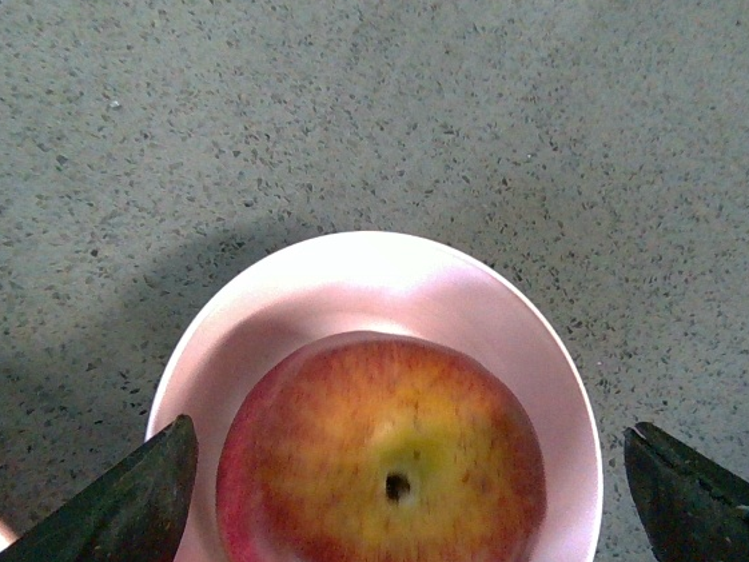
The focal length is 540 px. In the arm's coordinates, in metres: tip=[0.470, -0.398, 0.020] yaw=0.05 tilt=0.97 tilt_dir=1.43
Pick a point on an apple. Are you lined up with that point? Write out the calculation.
Apple: pixel (385, 521)
Where the gripper would land if it went straight down: (403, 438)
Error right in the picture: about -0.004 m
Error up in the picture: about -0.015 m
Picture right, in the arm's axes = (cos(yaw), sin(yaw)) = (cos(0.05), sin(0.05)) = (0.999, 0.050)
Picture up, in the arm's axes = (-sin(yaw), cos(yaw)) = (-0.050, 0.999)
Move = error right * picture right + error up * picture up = -0.004 * (0.999, 0.050) + (-0.015) * (-0.050, 0.999) = (-0.003, -0.015) m
Target = tip + move = (0.470, -0.398) + (-0.003, -0.015) = (0.467, -0.413) m
Distance to move = sqrt((-0.003)^2 + (-0.015)^2) = 0.015 m
Lined up (within 0.02 m)? 0.015 < 0.02, so yes
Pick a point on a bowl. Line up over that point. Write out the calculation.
Bowl: pixel (371, 259)
Where the gripper would land if it went straight down: (403, 438)
Error right in the picture: about 0.001 m
Error up in the picture: about 0.053 m
Picture right, in the arm's axes = (cos(yaw), sin(yaw)) = (cos(0.05), sin(0.05)) = (0.999, 0.050)
Picture up, in the arm's axes = (-sin(yaw), cos(yaw)) = (-0.050, 0.999)
Move = error right * picture right + error up * picture up = 0.001 * (0.999, 0.050) + 0.053 * (-0.050, 0.999) = (-0.002, 0.053) m
Target = tip + move = (0.470, -0.398) + (-0.002, 0.053) = (0.468, -0.345) m
Distance to move = sqrt((-0.002)^2 + 0.053^2) = 0.053 m
Lined up before the move (within 0.02 m)? 0.053 >= 0.02, so no
